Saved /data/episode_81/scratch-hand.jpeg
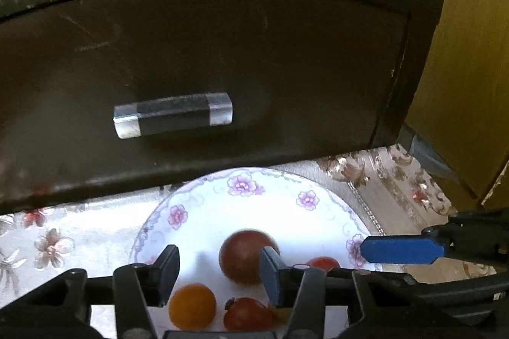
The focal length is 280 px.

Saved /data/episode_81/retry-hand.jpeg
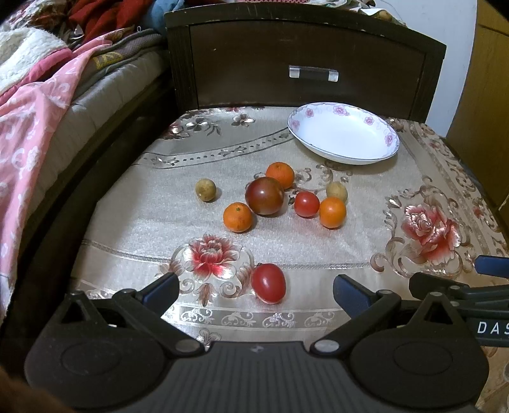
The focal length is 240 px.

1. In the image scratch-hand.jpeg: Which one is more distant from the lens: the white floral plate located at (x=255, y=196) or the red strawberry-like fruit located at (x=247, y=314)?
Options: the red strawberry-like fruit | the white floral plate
the white floral plate
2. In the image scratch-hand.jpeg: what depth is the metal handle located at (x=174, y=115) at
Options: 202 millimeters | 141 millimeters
202 millimeters
